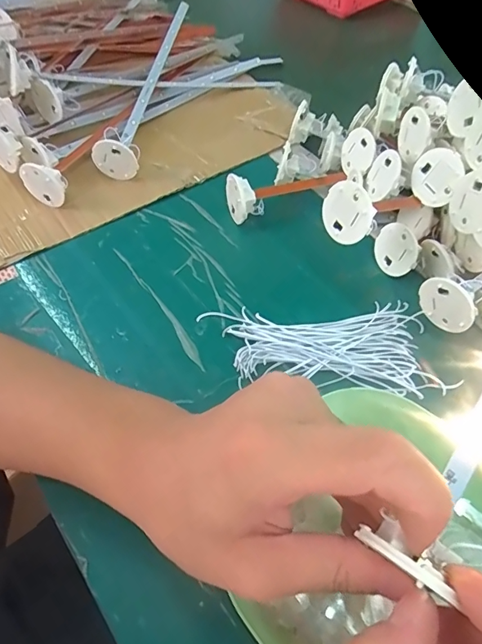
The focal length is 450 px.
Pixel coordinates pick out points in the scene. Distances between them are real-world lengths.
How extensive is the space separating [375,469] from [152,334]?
0.695 feet

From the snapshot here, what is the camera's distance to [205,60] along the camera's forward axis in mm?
528

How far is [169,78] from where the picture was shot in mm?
477

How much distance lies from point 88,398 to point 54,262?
17.3 cm

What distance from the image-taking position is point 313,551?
15.6cm

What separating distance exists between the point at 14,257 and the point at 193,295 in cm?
14.2

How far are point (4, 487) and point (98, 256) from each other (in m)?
0.243

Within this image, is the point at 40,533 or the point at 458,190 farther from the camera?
the point at 40,533

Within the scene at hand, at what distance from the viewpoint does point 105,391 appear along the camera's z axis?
21.5 cm

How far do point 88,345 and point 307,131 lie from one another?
10.85 inches

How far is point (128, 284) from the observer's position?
334 millimetres

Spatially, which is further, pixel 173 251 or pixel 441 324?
pixel 173 251

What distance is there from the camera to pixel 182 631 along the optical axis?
212 millimetres

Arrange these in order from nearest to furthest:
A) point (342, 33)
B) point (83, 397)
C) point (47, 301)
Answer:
point (83, 397), point (47, 301), point (342, 33)

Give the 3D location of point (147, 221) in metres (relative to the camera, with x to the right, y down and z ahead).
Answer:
(-0.078, -0.084, 0.375)

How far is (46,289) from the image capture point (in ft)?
1.077

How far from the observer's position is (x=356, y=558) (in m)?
0.154

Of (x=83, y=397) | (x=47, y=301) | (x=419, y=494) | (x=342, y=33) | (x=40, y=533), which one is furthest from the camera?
(x=342, y=33)

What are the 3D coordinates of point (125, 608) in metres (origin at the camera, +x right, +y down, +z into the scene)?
(-0.056, 0.139, 0.216)

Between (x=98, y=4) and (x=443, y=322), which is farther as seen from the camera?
(x=98, y=4)

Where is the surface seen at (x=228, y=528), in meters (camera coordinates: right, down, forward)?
(-0.004, 0.070, 0.151)

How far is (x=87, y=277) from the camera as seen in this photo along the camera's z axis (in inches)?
13.24

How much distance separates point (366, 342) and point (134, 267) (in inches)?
7.17
